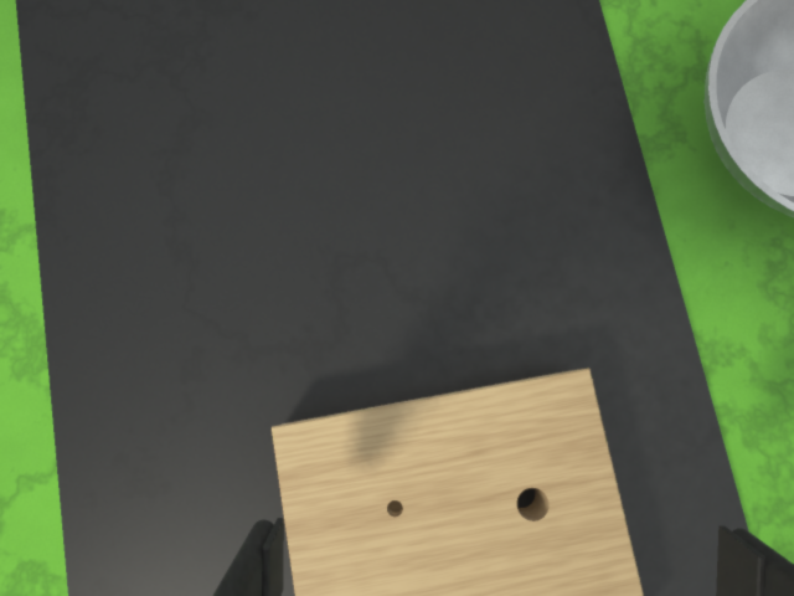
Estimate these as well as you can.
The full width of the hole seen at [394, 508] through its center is 0.5 centimetres.
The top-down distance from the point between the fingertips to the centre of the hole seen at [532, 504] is 1.6 centimetres.
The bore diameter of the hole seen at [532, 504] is 1.0 centimetres.
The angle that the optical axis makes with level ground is 81°.
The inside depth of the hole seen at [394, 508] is 0.7 centimetres.
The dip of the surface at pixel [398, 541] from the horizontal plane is 0°.
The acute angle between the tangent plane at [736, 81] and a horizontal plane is 46°.
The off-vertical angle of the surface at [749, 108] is 90°.
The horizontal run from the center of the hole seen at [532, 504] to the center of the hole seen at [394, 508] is 4.2 centimetres.
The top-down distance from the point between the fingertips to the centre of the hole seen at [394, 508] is 2.8 centimetres.
